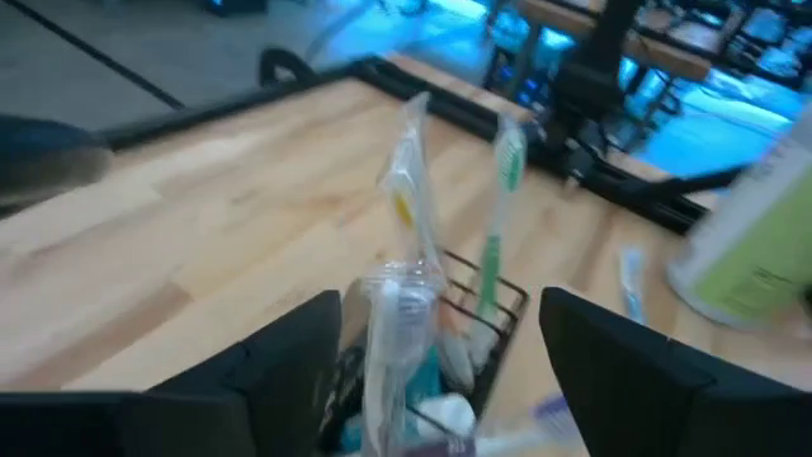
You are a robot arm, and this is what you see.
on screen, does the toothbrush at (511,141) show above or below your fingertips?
above
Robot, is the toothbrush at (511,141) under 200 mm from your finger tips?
yes
